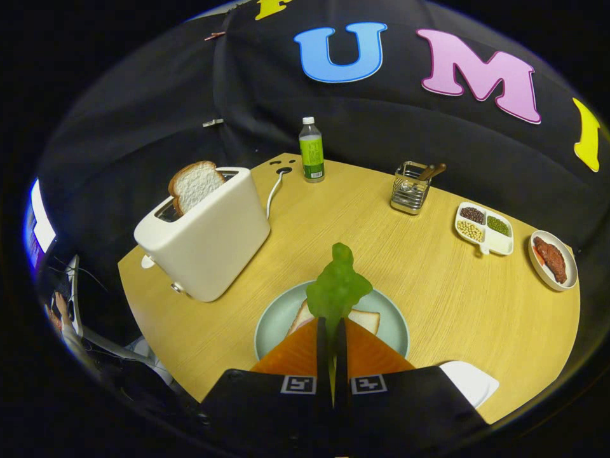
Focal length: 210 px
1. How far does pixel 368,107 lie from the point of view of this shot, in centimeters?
52.1
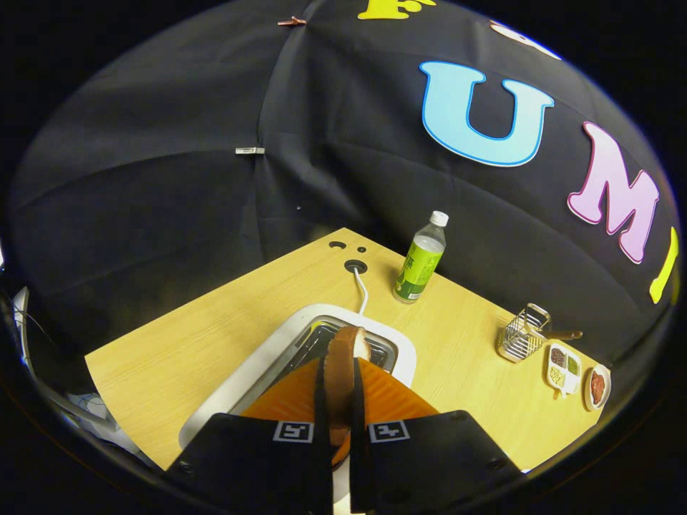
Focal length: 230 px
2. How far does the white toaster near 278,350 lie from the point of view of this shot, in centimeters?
16.7
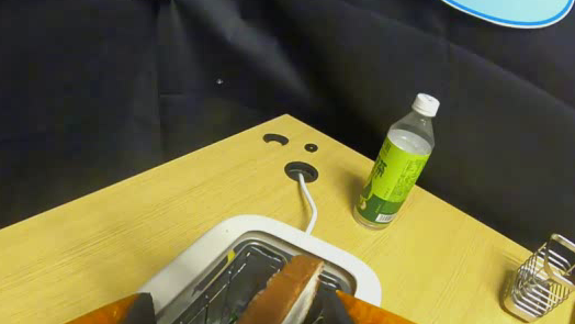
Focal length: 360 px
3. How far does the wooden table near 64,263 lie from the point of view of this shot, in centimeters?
33.6
